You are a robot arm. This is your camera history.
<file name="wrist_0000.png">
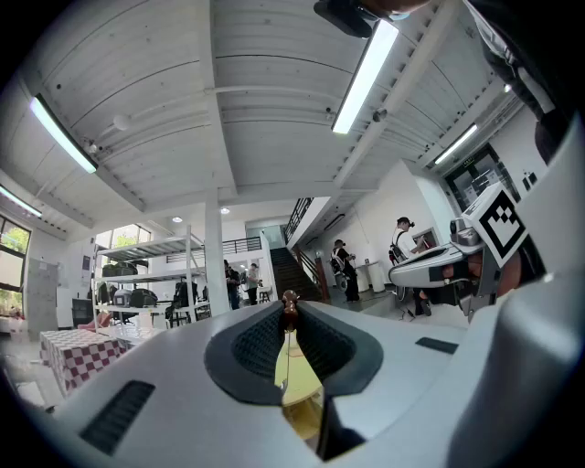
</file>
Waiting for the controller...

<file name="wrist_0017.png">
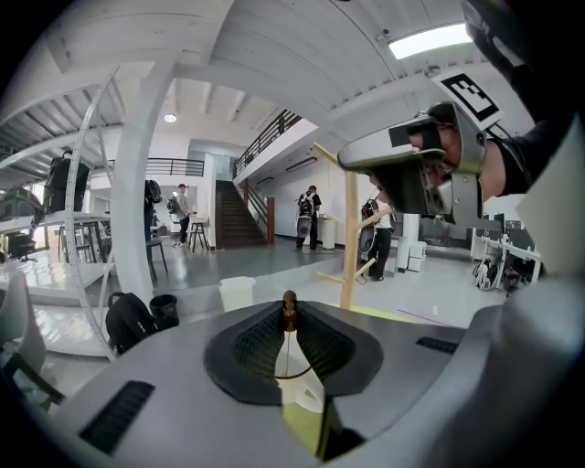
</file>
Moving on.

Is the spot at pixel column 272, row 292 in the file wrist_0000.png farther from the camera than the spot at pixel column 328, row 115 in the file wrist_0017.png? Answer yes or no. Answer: Yes
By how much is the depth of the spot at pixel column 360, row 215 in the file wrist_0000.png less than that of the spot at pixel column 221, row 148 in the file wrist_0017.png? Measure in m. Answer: 2.51 meters
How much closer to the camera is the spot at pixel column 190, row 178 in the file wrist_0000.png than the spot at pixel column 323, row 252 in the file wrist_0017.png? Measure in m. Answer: 0.99 meters
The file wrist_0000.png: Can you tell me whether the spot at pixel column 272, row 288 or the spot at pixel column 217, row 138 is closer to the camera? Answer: The spot at pixel column 217, row 138
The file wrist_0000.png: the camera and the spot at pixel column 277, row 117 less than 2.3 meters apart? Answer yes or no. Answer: Yes
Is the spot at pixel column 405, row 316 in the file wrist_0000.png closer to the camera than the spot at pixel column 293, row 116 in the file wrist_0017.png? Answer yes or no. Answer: Yes
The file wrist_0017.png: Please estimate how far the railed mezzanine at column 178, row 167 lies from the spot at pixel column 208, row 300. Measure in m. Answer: 6.42 meters
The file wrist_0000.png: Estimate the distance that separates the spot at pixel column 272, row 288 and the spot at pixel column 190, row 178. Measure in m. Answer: 3.16 meters
